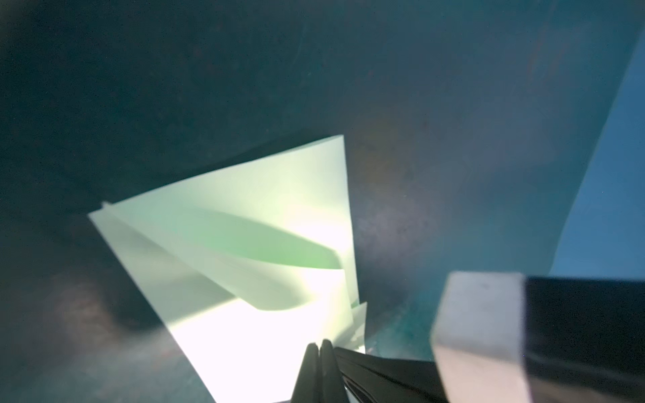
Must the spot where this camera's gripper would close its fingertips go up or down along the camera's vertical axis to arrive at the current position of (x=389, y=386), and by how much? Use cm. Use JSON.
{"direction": "down", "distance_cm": 4.2}

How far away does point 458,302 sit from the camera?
7.0 cm

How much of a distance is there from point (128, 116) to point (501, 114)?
243 mm

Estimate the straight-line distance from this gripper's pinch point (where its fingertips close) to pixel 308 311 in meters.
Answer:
0.041

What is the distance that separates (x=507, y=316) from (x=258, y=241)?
91 mm

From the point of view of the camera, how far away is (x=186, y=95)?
0.076m

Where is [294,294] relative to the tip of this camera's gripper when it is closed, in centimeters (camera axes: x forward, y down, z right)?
(3.1, -0.8, -1.3)

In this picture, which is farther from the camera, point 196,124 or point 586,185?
point 586,185

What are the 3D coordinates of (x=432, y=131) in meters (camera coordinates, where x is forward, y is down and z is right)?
(0.146, -0.048, 0.074)

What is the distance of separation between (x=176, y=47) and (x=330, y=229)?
0.094 m

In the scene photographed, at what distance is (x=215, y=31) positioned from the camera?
0.244 ft

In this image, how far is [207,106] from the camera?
0.261 ft

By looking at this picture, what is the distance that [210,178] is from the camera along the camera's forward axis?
86mm

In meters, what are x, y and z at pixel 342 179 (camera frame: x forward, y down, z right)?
(0.119, -0.016, 0.013)

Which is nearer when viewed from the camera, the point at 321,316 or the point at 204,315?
the point at 204,315

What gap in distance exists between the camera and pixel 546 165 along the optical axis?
0.907 feet

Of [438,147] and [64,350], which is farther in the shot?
[438,147]

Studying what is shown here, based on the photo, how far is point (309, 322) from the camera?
138 millimetres

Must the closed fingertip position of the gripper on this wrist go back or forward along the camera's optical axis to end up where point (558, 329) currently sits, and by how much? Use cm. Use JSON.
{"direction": "back", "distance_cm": 3.9}

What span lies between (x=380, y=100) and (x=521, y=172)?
227 mm

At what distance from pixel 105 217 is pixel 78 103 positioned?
32mm

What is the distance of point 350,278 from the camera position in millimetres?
147

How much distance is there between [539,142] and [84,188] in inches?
14.29

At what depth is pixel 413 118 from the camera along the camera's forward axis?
0.134 m

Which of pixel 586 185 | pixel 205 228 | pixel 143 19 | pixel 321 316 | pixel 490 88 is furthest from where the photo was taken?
pixel 586 185

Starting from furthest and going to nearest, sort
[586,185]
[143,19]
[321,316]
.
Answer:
1. [586,185]
2. [321,316]
3. [143,19]

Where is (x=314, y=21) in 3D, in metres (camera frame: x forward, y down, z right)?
(0.089, -0.070, -0.002)
